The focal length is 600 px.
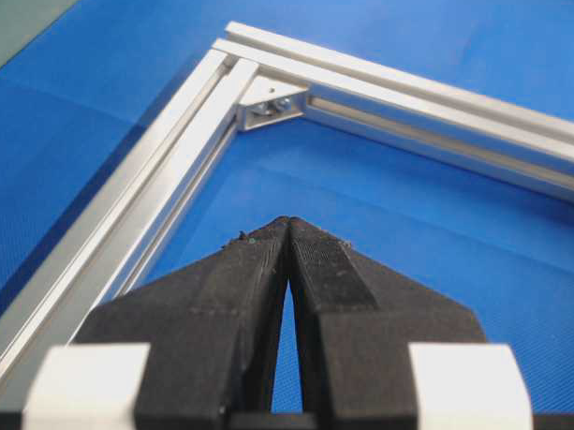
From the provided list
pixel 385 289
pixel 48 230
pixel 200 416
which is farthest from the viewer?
pixel 48 230

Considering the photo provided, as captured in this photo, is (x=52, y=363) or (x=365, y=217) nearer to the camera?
(x=52, y=363)

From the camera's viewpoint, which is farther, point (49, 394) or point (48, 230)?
point (48, 230)

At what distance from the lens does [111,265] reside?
219 millimetres

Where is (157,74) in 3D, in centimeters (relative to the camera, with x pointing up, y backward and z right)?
(7.8, -33.0, -7.2)

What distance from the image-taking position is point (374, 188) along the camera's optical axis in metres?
0.292

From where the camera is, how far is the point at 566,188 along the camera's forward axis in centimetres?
29.8

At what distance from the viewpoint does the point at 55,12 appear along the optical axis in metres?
0.356

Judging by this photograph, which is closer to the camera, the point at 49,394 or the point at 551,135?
the point at 49,394

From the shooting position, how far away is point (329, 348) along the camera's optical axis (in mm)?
69

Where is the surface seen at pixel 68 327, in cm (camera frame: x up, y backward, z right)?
(-3.8, -20.2, -7.4)

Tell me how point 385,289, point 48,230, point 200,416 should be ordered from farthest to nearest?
point 48,230
point 385,289
point 200,416

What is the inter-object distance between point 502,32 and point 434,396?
1.251 ft

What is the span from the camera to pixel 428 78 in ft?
1.163

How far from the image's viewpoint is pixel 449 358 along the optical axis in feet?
0.221

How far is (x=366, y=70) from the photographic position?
11.84 inches

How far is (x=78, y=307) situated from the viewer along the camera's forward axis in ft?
0.683

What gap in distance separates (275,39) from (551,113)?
0.170 metres

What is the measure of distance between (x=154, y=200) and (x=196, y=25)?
16.5 centimetres

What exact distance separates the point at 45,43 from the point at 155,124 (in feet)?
0.397

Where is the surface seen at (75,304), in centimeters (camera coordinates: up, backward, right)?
(-3.2, -20.9, -7.5)

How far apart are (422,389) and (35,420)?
0.041 m

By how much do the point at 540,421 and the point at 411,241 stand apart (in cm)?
21.1
